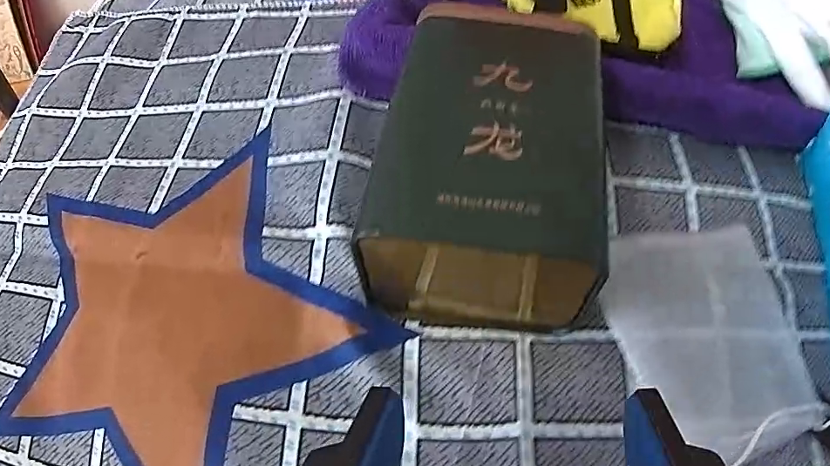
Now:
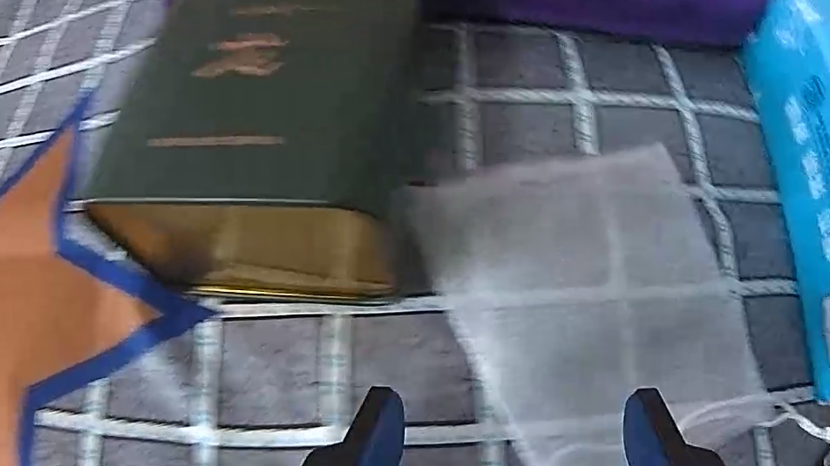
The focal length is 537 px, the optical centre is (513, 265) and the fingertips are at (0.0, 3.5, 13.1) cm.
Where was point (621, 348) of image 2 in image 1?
[720, 373]
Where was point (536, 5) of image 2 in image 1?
[651, 110]
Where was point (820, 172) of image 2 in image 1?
out of view
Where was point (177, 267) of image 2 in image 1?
[399, 294]
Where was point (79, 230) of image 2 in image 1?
[275, 253]
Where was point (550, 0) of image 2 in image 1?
[663, 108]
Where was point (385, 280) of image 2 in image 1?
[565, 317]
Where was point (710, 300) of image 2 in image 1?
[778, 342]
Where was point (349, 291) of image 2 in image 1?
[531, 323]
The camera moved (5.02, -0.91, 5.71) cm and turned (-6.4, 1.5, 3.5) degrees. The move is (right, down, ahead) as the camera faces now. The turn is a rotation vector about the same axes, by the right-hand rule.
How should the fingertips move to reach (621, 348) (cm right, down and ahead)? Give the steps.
In image 1: (720, 373)
Lens distortion: too large to triangulate
Depth by eye ≈ 15.8 cm
Right of the camera = (x − centre x) × depth / focal length = (621 − 513) × 15.8 / 537 = 3.2 cm
Down from the camera = (y − centre y) × depth / focal length = (348 − 265) × 15.8 / 537 = 2.4 cm
From the fingertips = (right, down, depth) − fingertips = (3.2, 2.4, 15.8) − (0.0, 3.5, 13.1) = (3.2, -1.1, 2.7) cm
Between the fingers? no
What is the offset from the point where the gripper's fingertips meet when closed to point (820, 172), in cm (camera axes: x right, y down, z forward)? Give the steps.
In image 1: out of view, so can't triangulate
Depth by eye ≈ 16.0 cm
Right of the camera ≈ 10.5 cm
Down from the camera ≈ -3.2 cm
From the fingertips = (right, down, depth) − fingertips = (10.5, -3.2, 16.0) − (0.0, 3.5, 13.1) = (10.5, -6.7, 2.9) cm
Between the fingers? no
